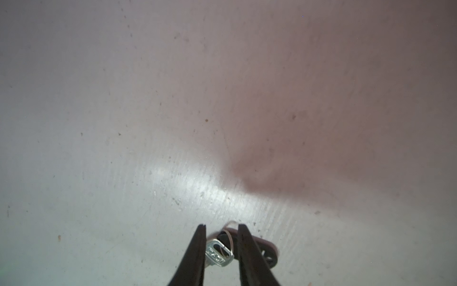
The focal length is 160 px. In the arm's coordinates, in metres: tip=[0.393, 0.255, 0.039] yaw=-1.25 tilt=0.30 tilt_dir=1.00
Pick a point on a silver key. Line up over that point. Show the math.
Silver key: pixel (216, 258)
Spot straight below the gripper: (228, 206)
Offset right in the image ≈ -0.009 m
Offset up in the image ≈ -0.047 m
Image right, in the arm's axes = (cos(yaw), sin(yaw)) = (cos(-1.25), sin(-1.25)) = (0.315, -0.949)
Image up, in the arm's axes = (-sin(yaw), cos(yaw)) = (0.949, 0.315)
Move = offset right × image right + offset up × image up = -0.009 × (0.315, -0.949) + (-0.047) × (0.949, 0.315) = (-0.047, -0.006) m
New position = tip + move = (0.393, 0.255) + (-0.047, -0.006) = (0.346, 0.249) m
Length of the move = √((-0.047)² + (-0.006)²) = 0.047 m
Already lined up (within 0.02 m)? 0.047 ≥ 0.02, so no
